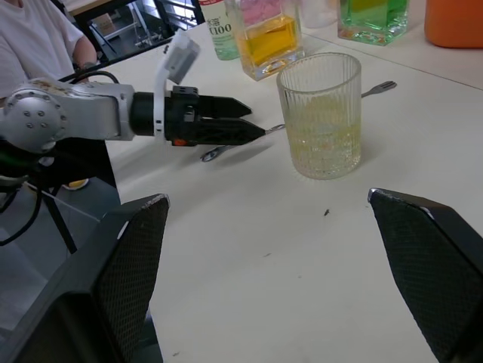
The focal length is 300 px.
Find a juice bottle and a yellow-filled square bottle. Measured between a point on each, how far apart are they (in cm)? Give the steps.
Juice bottle: pixel (218, 26), depth: about 50.8 cm
Yellow-filled square bottle: pixel (267, 34), depth: about 42.6 cm
Difference in the image plane: about 9.5 cm
Depth difference = 50.8 - 42.6 = 8.2 cm
Distance = sqrt(difference in the image plane^2 + depth difference^2) = sqrt(9.5^2 + 8.2^2) = 12.5 cm
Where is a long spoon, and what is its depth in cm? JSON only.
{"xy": [278, 128], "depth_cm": 35.8}
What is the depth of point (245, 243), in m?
0.255
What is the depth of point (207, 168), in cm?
34.0
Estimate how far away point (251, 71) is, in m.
0.459
